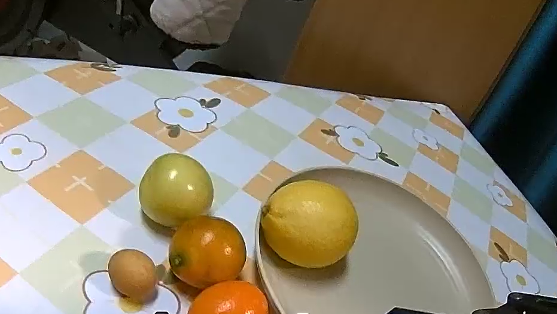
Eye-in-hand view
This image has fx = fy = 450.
[request] which of the lemon at 308,219 and the beige plate does the camera see from farther away
A. the beige plate
B. the lemon
[reply] A.
[request] width check, the lemon at 308,219 vs 5 centimetres: is it wider
A. Yes
B. No
[reply] A.
[request] is the orange at 209,251 thinner than 7 centimetres across
A. No
B. Yes
[reply] B.
